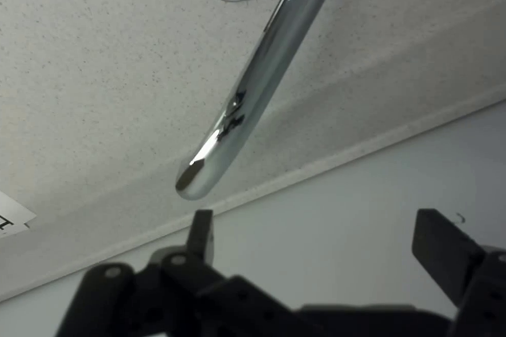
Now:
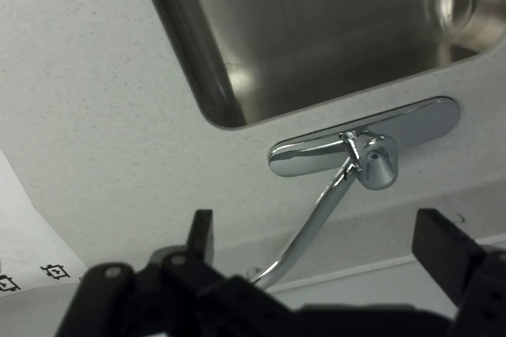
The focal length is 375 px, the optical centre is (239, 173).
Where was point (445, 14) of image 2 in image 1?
out of view
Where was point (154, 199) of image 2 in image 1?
[57, 91]
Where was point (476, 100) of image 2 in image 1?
out of view
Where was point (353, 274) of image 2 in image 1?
[382, 151]
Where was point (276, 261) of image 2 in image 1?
[214, 136]
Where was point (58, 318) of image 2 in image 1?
[0, 276]
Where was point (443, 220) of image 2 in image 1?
on the gripper
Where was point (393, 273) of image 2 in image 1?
[458, 135]
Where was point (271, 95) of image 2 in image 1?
out of view
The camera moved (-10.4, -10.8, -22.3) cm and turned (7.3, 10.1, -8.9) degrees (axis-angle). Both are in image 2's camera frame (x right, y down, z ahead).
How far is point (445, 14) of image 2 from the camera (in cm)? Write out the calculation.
Match in image 1: out of view, so can't triangulate
Depth by eye ≈ 54.5 cm
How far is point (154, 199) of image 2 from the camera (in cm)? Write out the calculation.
Match in image 1: (57, 91)
Lens distortion: small
Corrected for the turn = (57, 91) rotated by (-7.3, -10.1, 8.9) degrees = (-14, 99)
Disparity in x = -14 - 154 = -168 px
Pixels from centre = -14 - 239 = -253 px
Depth = (focal length * move right - pixels from centre * move ahead) / disparity = (375 * (-10.4) - (-253) * (-22.3)) / (-168) = (-3900 - 5641.9) / (-168) = -9541.9 / (-168) = 56.8 cm
